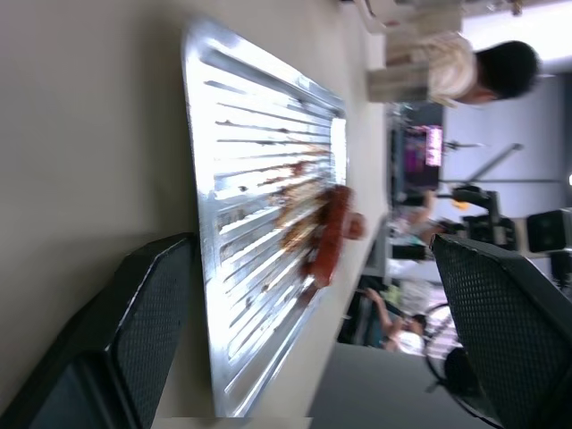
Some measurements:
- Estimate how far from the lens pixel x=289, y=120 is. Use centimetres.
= 18.2
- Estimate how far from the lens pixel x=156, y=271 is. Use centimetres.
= 7.1
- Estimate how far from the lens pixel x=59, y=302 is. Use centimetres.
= 7.2
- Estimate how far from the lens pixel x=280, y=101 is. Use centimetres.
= 16.7
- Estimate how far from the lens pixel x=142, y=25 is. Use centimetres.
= 8.6
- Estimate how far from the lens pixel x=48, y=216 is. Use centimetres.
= 6.9
